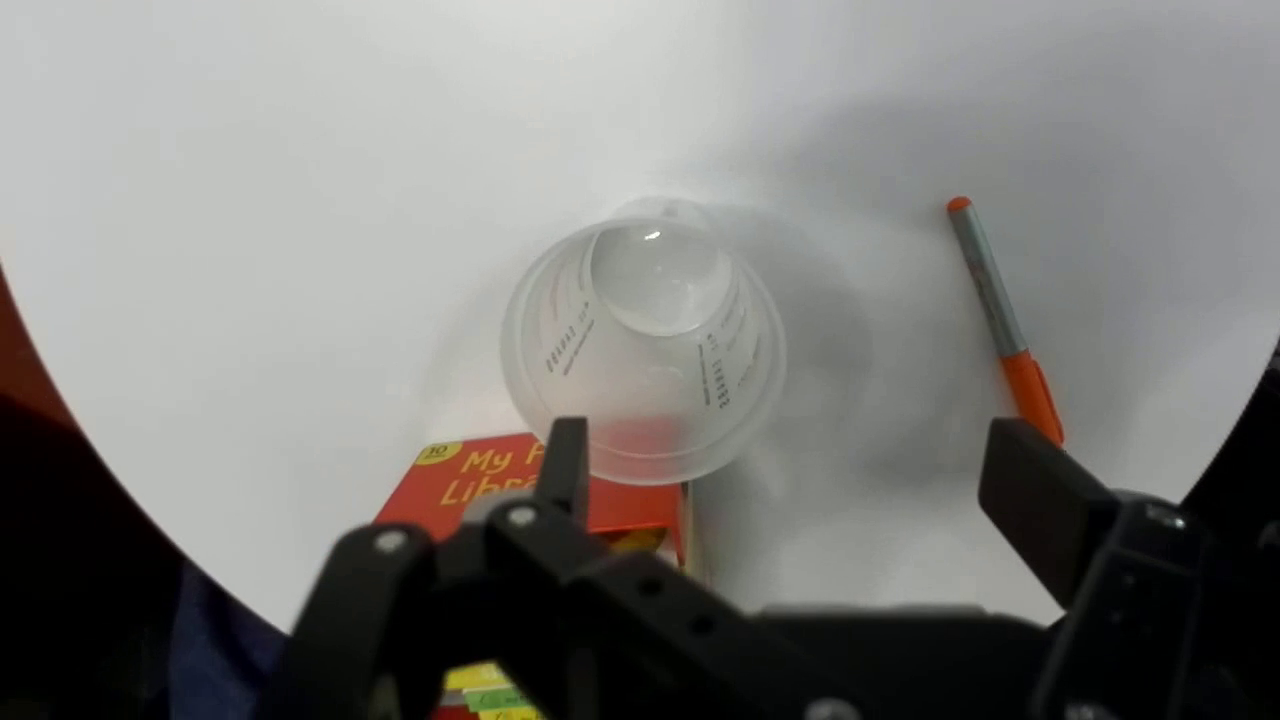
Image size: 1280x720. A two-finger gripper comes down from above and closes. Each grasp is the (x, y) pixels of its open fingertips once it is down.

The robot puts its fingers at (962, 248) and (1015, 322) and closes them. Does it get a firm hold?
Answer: No

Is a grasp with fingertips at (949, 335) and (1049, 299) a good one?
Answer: Yes

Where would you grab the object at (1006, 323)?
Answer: [[962, 333], [1034, 303]]

